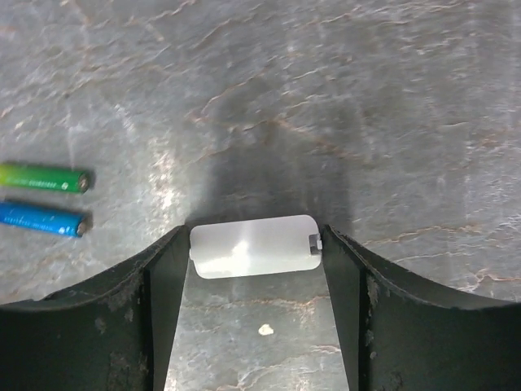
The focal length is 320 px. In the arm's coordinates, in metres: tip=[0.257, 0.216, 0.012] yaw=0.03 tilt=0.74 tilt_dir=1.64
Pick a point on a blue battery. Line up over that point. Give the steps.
Blue battery: pixel (20, 215)
Where the gripper would land: (254, 235)
Offset right in the image ≈ -0.107 m
Offset up in the image ≈ 0.011 m
Image right, in the arm's axes = (cos(yaw), sin(yaw)) = (cos(0.03), sin(0.03)) = (1.000, 0.030)
Image up, in the arm's axes = (-sin(yaw), cos(yaw)) = (-0.030, 1.000)
Move = offset right × image right + offset up × image up = -0.107 × (1.000, 0.030) + 0.011 × (-0.030, 1.000) = (-0.107, 0.008) m
Goal = tip + move = (0.257, 0.216) + (-0.107, 0.008) = (0.150, 0.224) m
Length of the move = √((-0.107)² + 0.008²) = 0.107 m
Lined up to begin with (within 0.02 m)? 0.107 ≥ 0.02, so no
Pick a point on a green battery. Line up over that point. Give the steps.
Green battery: pixel (35, 177)
Where the gripper would land: (254, 235)
Offset right in the image ≈ -0.097 m
Offset up in the image ≈ 0.028 m
Image right, in the arm's axes = (cos(yaw), sin(yaw)) = (cos(0.03), sin(0.03)) = (1.000, 0.030)
Image up, in the arm's axes = (-sin(yaw), cos(yaw)) = (-0.030, 1.000)
Move = offset right × image right + offset up × image up = -0.097 × (1.000, 0.030) + 0.028 × (-0.030, 1.000) = (-0.098, 0.025) m
Goal = tip + move = (0.257, 0.216) + (-0.098, 0.025) = (0.159, 0.241) m
Length of the move = √((-0.098)² + 0.025²) = 0.101 m
Lined up to begin with (within 0.02 m)? 0.101 ≥ 0.02, so no
